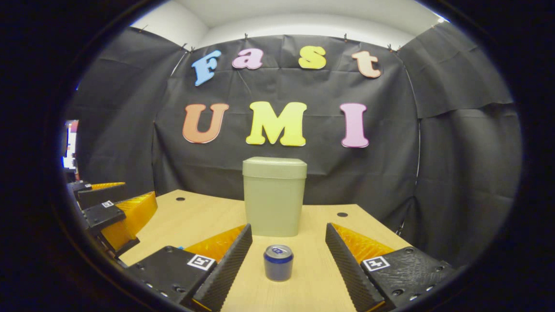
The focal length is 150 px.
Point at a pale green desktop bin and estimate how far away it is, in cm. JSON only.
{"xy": [273, 175], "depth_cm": 44.1}
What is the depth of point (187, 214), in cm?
52.2
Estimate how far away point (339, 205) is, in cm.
81.0
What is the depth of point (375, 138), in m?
0.79
